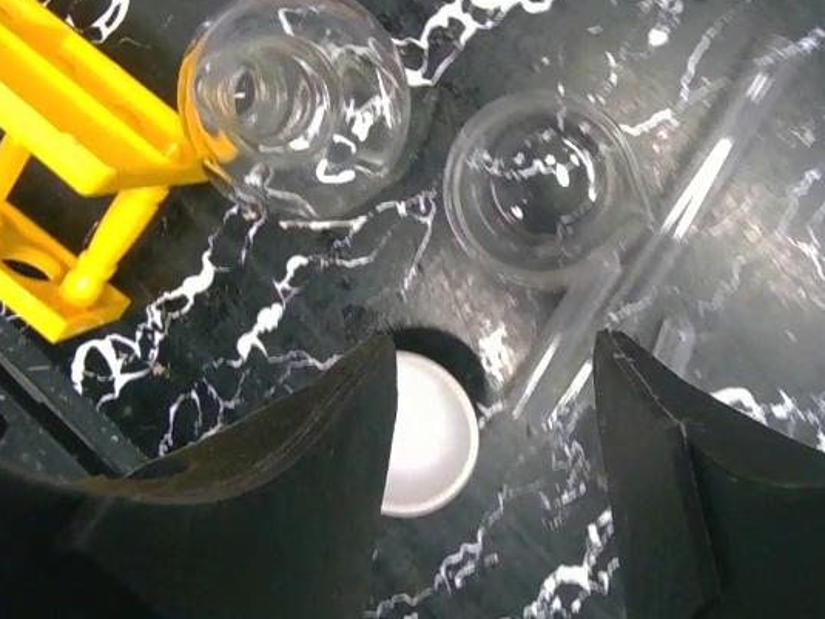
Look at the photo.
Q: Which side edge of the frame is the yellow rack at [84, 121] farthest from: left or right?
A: right
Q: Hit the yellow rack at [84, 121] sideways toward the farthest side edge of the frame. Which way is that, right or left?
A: right
